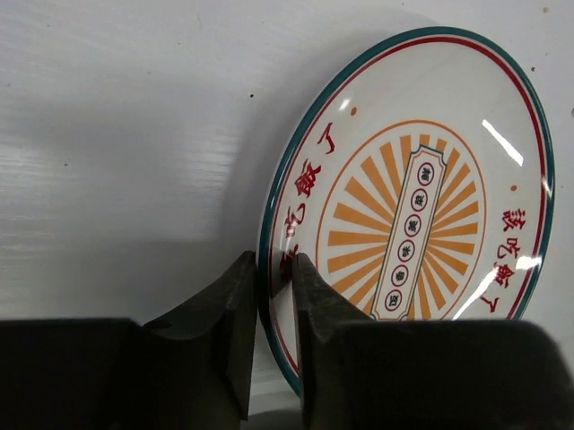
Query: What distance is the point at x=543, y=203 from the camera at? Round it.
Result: Approximately 0.22 metres.
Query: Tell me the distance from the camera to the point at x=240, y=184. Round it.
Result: 0.14 metres.
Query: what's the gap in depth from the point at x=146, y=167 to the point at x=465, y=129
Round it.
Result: Close to 0.06 metres.
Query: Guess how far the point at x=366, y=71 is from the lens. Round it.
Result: 0.15 metres from the camera.
